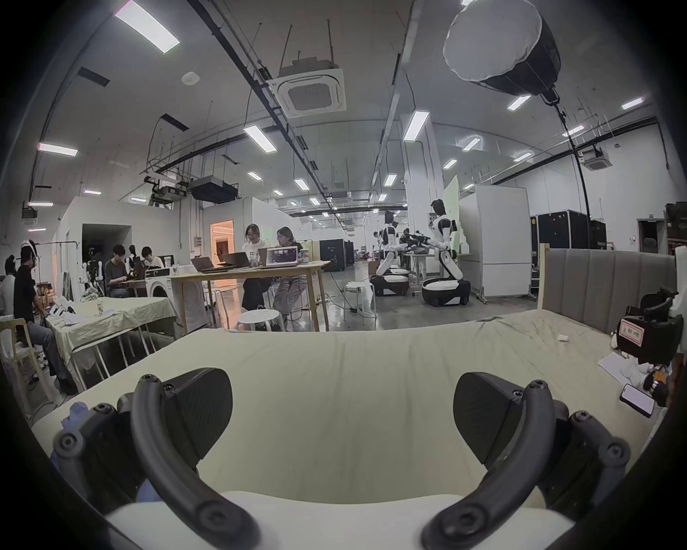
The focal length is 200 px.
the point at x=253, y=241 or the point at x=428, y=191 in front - The point at x=253, y=241.
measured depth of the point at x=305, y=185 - 6.90 m.
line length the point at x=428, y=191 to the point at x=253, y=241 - 4.92 m.
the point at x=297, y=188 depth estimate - 7.96 m.
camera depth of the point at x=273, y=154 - 6.35 m.
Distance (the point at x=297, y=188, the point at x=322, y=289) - 7.07 m.
